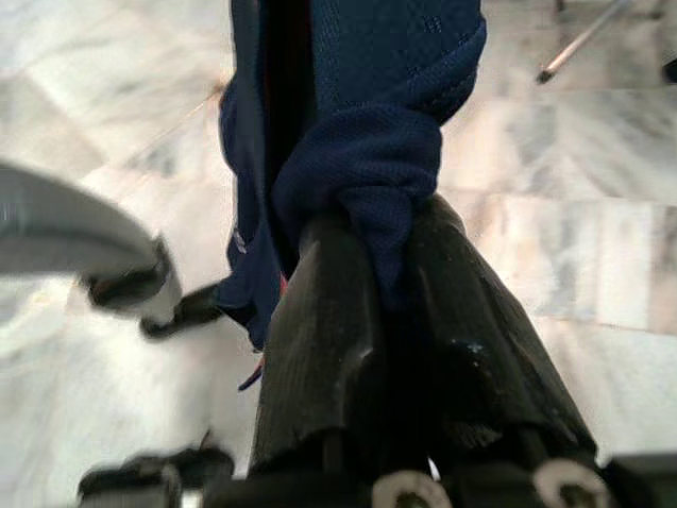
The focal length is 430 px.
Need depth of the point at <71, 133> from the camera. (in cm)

92.3

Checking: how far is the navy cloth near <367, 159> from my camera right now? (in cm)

7.2

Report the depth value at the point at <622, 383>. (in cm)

76.3

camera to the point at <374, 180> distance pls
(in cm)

7.1

